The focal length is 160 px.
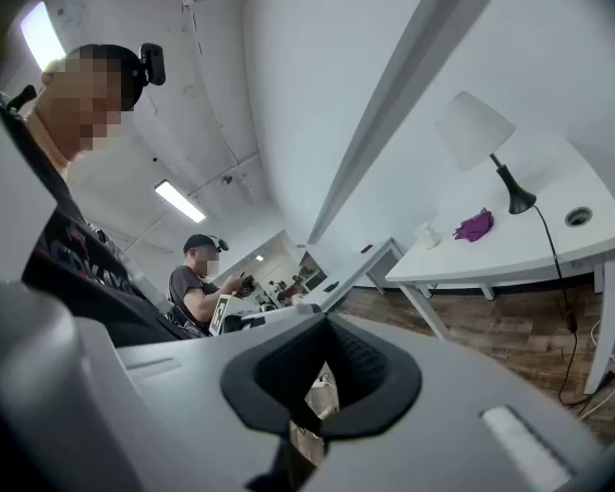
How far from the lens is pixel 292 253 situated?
4773 millimetres

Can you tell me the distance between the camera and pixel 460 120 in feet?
0.777

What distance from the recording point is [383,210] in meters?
1.255

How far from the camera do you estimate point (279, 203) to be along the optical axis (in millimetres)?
3481

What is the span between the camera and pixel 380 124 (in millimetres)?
774

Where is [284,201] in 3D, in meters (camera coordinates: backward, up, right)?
(-3.120, 0.865, -0.466)

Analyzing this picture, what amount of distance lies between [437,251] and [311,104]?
3.952 feet

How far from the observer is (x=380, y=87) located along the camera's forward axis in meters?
0.521

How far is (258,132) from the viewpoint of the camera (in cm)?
201.7

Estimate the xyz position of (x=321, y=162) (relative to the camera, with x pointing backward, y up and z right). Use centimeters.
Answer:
(-130.2, 72.3, 10.7)

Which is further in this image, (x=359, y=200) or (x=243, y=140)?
(x=243, y=140)

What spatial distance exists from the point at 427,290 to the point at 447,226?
106.2cm

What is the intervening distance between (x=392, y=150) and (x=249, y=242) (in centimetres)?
356.7

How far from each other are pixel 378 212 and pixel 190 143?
2.451 metres

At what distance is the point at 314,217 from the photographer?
89.25 inches

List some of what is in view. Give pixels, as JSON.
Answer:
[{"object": "lamp", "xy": [473, 127]}]

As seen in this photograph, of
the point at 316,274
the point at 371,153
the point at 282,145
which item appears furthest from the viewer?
the point at 316,274

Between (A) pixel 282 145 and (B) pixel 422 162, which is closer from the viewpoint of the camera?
(B) pixel 422 162
